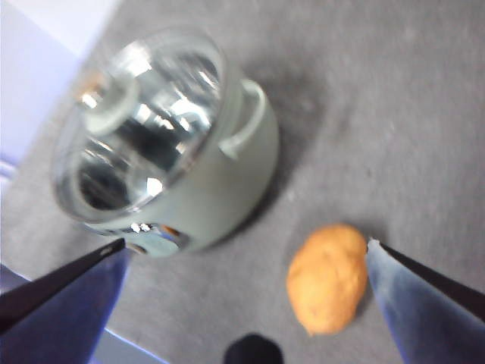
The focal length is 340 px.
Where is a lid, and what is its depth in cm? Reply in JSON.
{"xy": [130, 157], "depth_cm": 47.3}
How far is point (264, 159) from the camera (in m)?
0.362
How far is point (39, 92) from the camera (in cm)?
95.7
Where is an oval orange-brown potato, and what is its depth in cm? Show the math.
Position in the image: (327, 272)
Opposite edges: (326, 227), (326, 333)
Size in pixels = 333 - 227 = 106 px
Physical size: about 8.9 cm
Distance = focal length * physical size / size in pixels = 340 * 8.9 / 106 = 28.5 cm
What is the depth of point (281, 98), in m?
0.458
